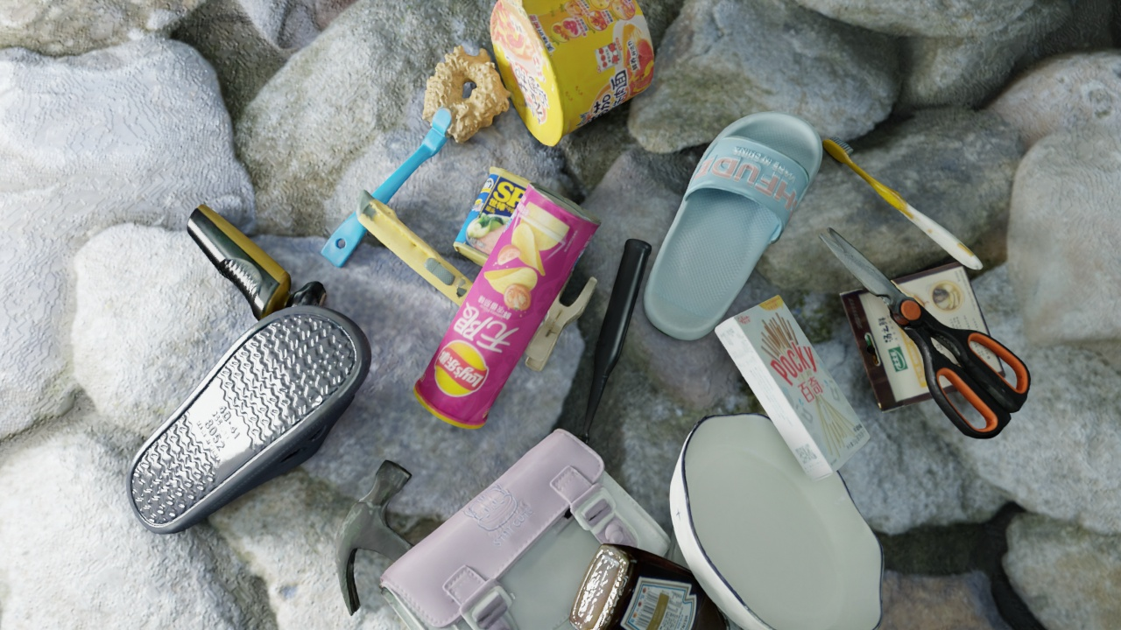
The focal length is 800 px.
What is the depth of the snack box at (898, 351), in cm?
73.5
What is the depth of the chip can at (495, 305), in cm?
68.8
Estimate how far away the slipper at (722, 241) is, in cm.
74.5
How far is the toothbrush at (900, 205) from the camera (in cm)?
75.7
